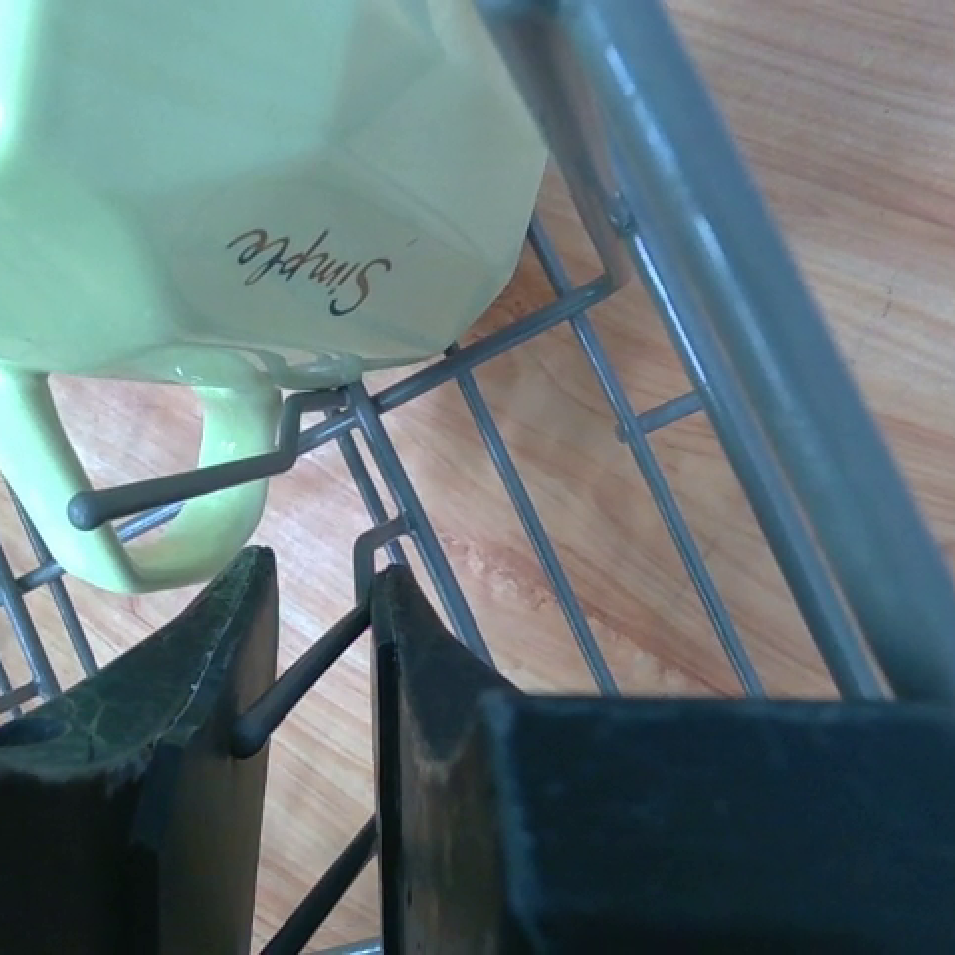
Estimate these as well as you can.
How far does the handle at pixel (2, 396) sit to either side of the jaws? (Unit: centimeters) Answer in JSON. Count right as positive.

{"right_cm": -3.7}

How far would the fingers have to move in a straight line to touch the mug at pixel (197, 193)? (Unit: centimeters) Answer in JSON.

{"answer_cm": 8.1}

